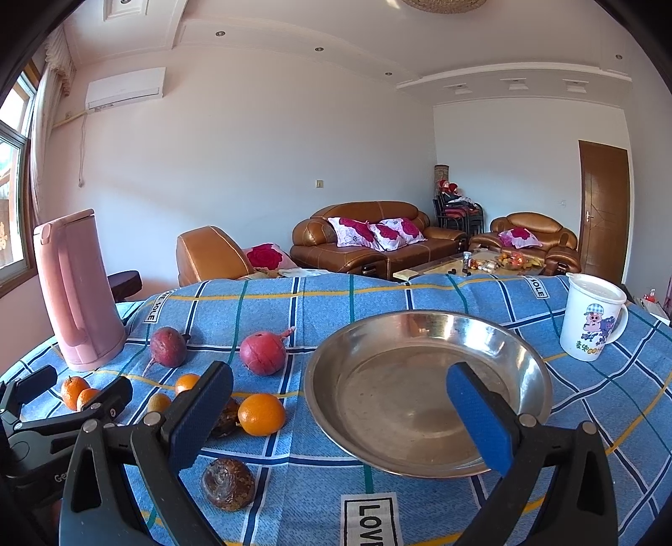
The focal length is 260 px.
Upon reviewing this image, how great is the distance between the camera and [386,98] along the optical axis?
304.5 cm

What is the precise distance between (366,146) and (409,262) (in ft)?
5.816

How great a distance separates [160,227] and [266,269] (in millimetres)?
1166

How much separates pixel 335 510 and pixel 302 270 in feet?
5.349

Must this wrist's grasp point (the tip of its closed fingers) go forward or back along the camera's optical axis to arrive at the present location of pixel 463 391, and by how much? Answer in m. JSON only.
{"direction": "back", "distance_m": 0.038}

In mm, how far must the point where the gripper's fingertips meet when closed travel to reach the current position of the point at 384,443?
107

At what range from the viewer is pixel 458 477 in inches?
4.27

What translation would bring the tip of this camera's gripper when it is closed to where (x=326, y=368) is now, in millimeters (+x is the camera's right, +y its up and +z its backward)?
(-13, -41, -118)

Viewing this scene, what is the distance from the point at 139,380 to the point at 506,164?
14.952 feet

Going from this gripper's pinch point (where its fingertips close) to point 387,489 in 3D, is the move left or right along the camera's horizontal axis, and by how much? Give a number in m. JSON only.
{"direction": "right", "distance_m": 0.033}

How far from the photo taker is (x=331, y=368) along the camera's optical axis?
0.253 m

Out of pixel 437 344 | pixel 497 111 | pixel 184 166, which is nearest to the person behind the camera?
pixel 437 344

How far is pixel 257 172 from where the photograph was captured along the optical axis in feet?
7.601

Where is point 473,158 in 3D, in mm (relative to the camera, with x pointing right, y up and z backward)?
(2250, 2187, -3510)

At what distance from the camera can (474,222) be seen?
353.3cm

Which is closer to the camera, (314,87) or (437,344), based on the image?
(437,344)

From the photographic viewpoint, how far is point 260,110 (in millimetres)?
2121

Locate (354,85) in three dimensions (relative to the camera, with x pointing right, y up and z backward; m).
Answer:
(0.211, 2.760, -2.683)

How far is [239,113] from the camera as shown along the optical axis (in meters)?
2.001

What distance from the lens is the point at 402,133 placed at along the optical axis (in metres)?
3.389

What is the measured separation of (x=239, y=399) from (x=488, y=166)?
4532mm

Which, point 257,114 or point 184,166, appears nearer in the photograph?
point 184,166

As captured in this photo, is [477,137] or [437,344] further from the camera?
[477,137]

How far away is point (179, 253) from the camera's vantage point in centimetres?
144.3

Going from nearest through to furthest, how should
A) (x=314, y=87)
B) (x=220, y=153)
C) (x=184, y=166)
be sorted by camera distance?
(x=184, y=166) → (x=220, y=153) → (x=314, y=87)

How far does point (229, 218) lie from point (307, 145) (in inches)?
46.97

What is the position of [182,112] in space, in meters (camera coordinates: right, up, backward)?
(-1.463, 1.654, -1.651)
